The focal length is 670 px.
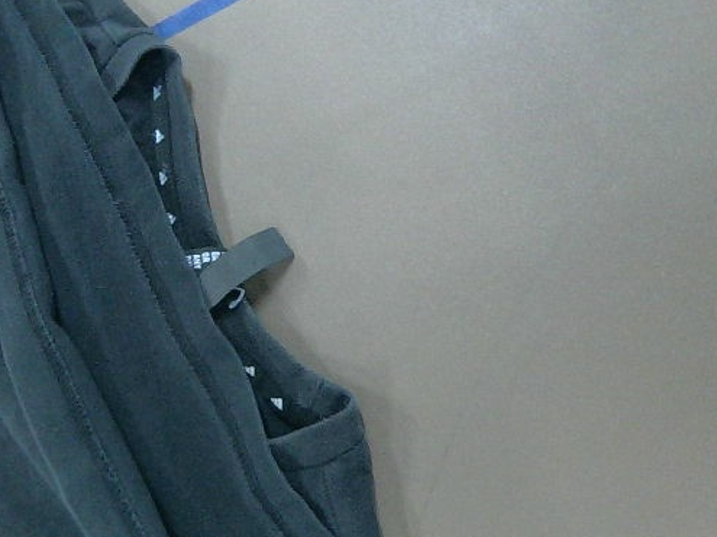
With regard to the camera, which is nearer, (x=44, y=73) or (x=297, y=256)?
(x=297, y=256)

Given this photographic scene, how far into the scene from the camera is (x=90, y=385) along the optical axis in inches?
11.23

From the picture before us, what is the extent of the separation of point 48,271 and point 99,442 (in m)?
0.083

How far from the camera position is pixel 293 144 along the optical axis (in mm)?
294

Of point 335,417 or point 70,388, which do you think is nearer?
point 335,417

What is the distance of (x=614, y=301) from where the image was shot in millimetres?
258

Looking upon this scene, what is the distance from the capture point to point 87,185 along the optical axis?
303 mm

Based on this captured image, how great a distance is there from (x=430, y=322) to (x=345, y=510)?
3.15 inches

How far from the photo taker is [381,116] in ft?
0.937

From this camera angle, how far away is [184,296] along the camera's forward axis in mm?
284

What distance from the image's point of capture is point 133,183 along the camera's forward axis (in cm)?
30.0

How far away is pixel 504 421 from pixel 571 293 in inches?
2.21

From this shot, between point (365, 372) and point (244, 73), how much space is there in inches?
5.74

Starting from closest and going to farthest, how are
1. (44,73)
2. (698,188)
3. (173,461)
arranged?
1. (698,188)
2. (173,461)
3. (44,73)

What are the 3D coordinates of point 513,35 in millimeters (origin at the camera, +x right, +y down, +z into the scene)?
(64, -97, 276)

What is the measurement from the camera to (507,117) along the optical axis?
27.4 cm

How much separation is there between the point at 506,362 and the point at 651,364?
0.052 metres

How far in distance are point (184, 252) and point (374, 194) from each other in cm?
8.7

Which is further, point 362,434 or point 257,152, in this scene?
point 257,152

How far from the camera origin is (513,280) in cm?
26.7

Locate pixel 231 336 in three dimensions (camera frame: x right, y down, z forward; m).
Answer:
(-0.055, 0.029, 0.286)

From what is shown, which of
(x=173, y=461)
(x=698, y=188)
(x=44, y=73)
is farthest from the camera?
(x=44, y=73)

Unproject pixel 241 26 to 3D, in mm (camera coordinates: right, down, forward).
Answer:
(-54, -112, 305)
